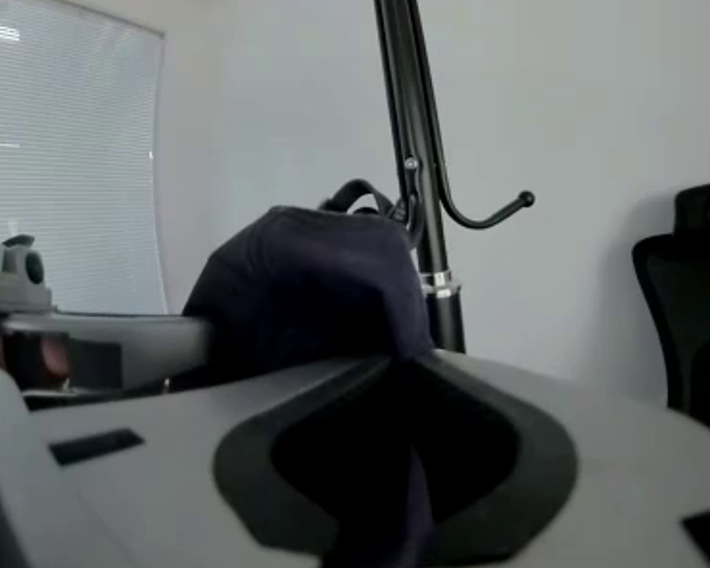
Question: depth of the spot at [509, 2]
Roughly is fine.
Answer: 21 inches

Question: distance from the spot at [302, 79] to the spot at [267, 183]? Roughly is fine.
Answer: 19 inches

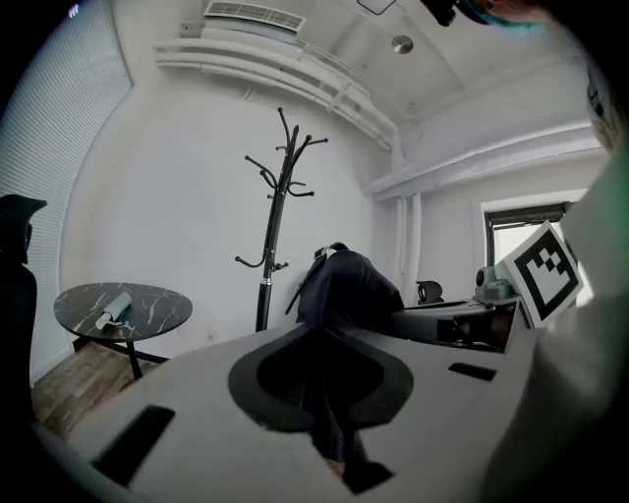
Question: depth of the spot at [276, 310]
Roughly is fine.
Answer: 47 inches

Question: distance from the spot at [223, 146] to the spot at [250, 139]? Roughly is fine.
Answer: 10 inches

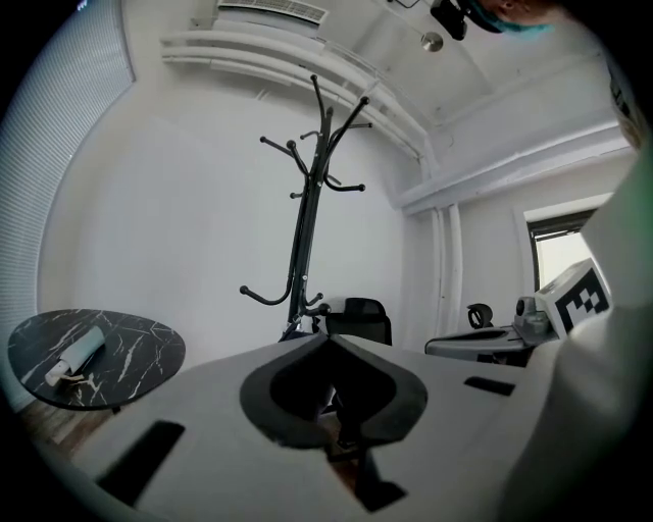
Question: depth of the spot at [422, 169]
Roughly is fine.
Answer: 58 inches

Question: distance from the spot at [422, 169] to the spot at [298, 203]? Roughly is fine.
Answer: 60 inches

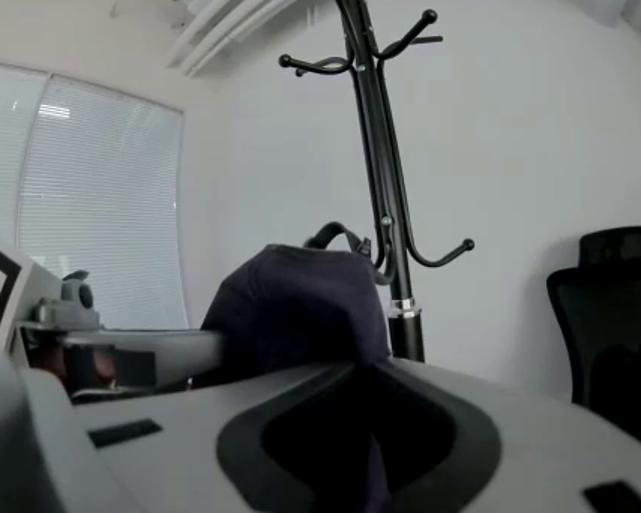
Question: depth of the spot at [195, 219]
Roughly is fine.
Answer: 64 inches

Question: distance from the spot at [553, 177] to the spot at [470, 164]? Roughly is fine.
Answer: 13 inches

